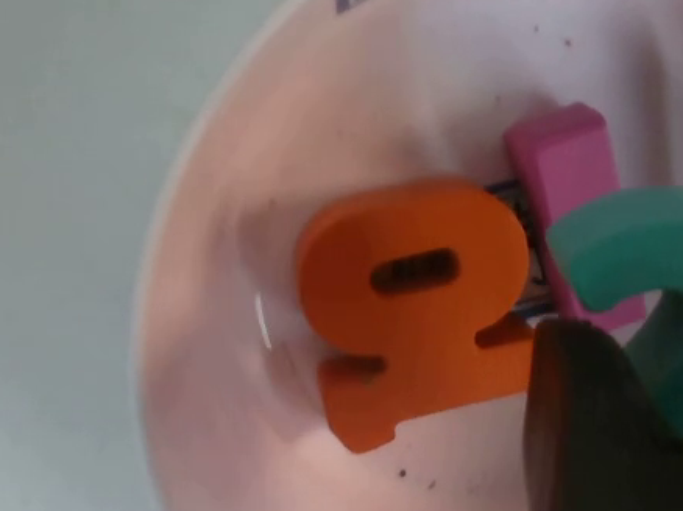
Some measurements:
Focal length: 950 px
Q: For a two-finger grasp, how wide is the orange wooden numeral?
A: 3.4 centimeters
Q: how far the orange wooden numeral at x=409, y=301 from the pale pink round plastic bowl at x=315, y=91
A: 3.7 centimeters
